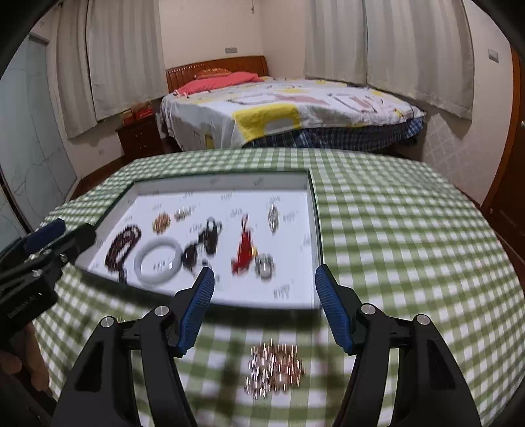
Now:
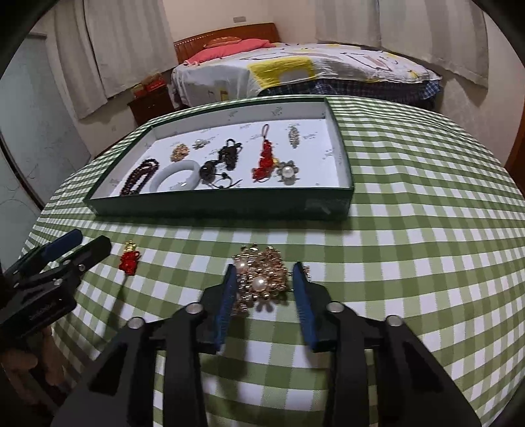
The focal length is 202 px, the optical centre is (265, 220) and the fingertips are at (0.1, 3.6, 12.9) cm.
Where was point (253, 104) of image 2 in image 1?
[235, 173]
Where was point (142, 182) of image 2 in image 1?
[126, 252]
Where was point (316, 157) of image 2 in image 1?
[294, 246]
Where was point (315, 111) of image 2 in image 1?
[297, 183]
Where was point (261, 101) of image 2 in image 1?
[243, 169]
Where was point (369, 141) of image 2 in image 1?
[348, 219]
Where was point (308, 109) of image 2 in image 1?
[290, 181]
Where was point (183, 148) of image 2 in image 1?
[164, 219]
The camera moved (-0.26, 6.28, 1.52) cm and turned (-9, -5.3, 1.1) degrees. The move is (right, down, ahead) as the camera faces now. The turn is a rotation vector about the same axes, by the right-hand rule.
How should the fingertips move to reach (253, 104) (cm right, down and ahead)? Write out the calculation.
Same point in image 1: (235, 173)
Lens distortion: too large to triangulate
Depth by eye ≈ 28.4 cm
Right of the camera ≈ -1.8 cm
Down from the camera ≈ -18.3 cm
From the fingertips = (right, down, depth) - fingertips = (-1.8, -18.3, 28.4) - (0.1, 3.6, 12.9) = (-1.9, -21.9, 15.5) cm
If I closed now, would that point be between the fingertips? no
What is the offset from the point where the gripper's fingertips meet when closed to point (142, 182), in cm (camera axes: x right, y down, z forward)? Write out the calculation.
Same point in image 1: (126, 252)
Lens distortion: too large to triangulate
Depth by eye ≈ 24.0 cm
Right of the camera ≈ -17.1 cm
Down from the camera ≈ -5.3 cm
From the fingertips = (right, down, depth) - fingertips = (-17.1, -5.3, 24.0) - (0.1, 3.6, 12.9) = (-17.2, -8.9, 11.1) cm
If I closed now, would that point be between the fingertips? no
